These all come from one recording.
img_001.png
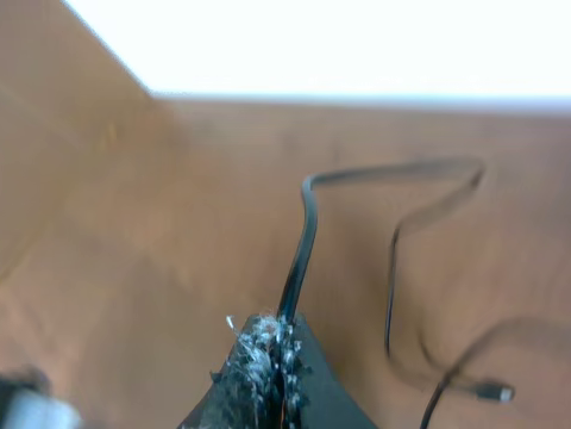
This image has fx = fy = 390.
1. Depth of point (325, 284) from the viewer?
About 16.0 inches.
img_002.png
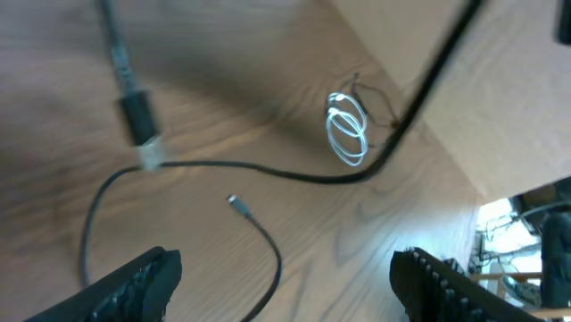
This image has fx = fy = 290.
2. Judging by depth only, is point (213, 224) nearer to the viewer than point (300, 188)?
Yes.
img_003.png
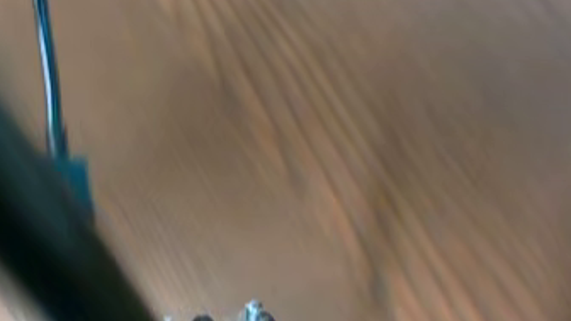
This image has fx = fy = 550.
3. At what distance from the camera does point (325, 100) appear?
About 14.5 inches.
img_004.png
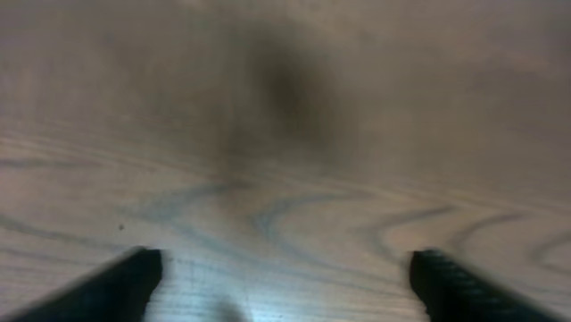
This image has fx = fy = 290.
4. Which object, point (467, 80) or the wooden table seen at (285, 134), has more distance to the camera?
Point (467, 80).
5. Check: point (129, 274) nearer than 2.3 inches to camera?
No.
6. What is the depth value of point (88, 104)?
About 10.8 inches.
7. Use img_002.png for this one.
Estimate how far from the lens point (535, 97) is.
About 26.1 inches.
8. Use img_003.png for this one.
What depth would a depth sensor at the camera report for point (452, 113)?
About 14.1 inches.
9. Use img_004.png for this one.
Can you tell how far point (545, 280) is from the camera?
About 12.3 inches.
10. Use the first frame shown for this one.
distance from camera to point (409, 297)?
About 14.2 inches.
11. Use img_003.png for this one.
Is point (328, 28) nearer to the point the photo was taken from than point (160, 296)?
No.
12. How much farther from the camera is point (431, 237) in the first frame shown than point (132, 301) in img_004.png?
11.7 inches.
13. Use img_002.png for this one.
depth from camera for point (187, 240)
About 12.4 inches.
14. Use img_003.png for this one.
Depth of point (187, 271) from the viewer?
About 12.5 inches.
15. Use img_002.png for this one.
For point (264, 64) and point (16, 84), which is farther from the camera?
Point (264, 64).
